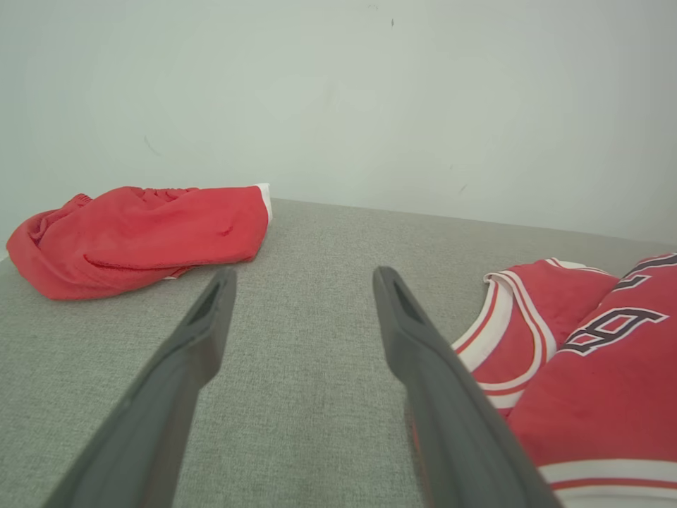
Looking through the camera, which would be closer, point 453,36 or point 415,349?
point 415,349

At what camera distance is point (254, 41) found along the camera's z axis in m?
0.546

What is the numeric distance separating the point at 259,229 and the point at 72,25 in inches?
21.39

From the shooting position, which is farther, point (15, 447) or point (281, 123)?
point (281, 123)

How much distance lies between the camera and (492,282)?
329mm

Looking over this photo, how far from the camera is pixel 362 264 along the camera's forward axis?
13.40 inches

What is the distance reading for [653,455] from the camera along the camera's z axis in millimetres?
185

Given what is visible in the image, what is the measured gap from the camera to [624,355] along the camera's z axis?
9.08 inches

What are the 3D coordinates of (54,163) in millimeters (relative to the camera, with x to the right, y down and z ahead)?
(-554, -180, 605)

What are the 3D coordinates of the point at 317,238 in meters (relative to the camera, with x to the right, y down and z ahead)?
(-0.023, -0.017, 0.378)

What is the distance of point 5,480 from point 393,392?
0.725 feet

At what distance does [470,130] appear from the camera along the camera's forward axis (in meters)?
0.624

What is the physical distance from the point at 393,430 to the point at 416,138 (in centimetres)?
53.6

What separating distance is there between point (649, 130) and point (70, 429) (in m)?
0.897

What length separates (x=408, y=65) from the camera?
574 mm

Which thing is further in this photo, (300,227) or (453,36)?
(453,36)

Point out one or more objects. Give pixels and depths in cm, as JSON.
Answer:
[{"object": "jersey", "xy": [618, 367], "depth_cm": 22.4}]

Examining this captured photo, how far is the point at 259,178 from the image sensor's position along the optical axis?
0.639 meters
